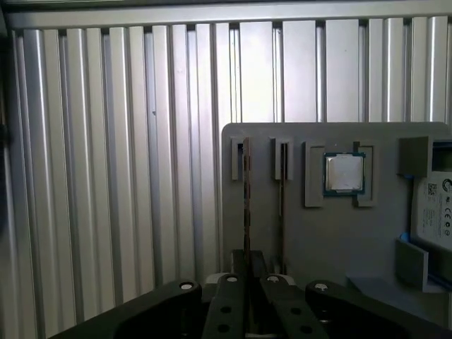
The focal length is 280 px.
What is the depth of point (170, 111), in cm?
25.9
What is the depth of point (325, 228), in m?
0.256
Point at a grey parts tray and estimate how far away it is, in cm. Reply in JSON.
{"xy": [340, 238], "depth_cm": 25.6}
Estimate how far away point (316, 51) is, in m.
0.255
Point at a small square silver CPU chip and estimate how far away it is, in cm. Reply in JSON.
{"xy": [344, 167], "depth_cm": 24.0}
